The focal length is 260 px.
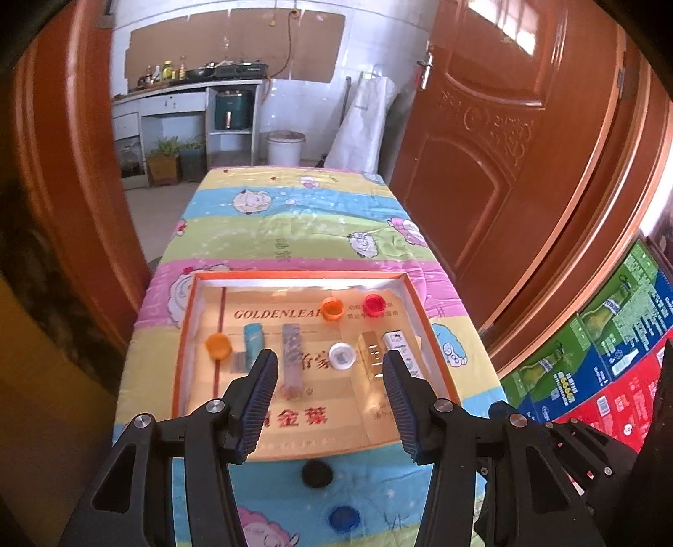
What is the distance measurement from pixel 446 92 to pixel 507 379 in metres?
1.025

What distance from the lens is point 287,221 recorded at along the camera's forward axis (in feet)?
1.540

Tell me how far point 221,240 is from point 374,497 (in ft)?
1.395

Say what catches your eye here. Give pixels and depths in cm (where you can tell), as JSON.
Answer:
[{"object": "blue round cap", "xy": [345, 519]}, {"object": "black round cap", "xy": [316, 473], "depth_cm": 19.7}]

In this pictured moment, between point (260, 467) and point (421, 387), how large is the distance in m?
0.200

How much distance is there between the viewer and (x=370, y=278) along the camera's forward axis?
0.369 metres

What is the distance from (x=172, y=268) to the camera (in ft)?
1.143

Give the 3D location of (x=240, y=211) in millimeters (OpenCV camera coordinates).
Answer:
(-181, -151, 476)

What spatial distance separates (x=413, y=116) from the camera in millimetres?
906

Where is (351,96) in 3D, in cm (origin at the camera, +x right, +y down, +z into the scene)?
(15.2, -153.5, 166.3)

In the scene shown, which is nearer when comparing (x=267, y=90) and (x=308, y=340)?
(x=308, y=340)

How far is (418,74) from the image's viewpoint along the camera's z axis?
0.794m

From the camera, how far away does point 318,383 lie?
0.880ft

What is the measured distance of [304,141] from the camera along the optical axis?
162.5cm

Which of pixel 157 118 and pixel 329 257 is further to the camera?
pixel 157 118

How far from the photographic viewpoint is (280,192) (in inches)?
21.60

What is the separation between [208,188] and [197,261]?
0.269m

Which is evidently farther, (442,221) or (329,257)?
(442,221)
